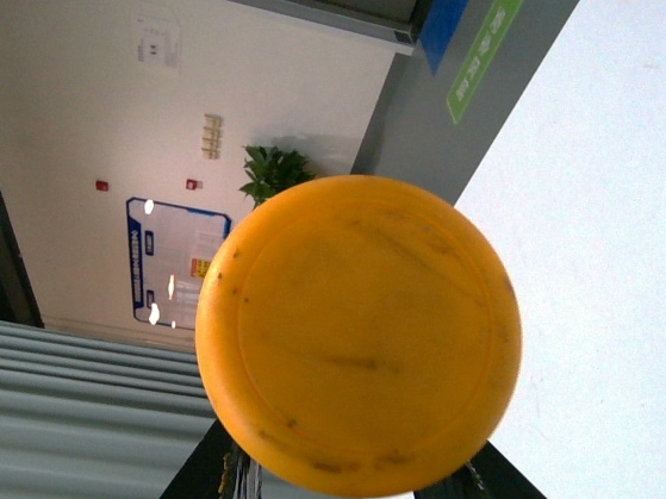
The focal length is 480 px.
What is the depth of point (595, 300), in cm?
33.4
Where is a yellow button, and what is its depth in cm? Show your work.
Pixel: (358, 335)
Edge pixels: (195, 337), (521, 337)
Size in the image = 521 - 195 = 326 px
Actual size: about 4.6 cm
Distance from the camera = focal length * actual size / size in the image = 480 * 4.6 / 326 = 6.8 cm
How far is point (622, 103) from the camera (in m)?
0.334
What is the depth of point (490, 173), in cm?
50.4
